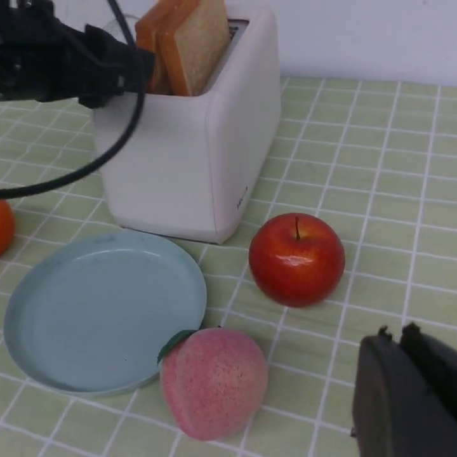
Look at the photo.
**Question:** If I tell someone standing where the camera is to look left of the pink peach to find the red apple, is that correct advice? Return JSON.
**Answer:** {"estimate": "no"}

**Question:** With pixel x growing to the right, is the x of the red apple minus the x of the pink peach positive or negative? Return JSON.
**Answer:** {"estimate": "positive"}

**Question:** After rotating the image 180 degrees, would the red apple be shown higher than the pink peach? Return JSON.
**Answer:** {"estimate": "no"}

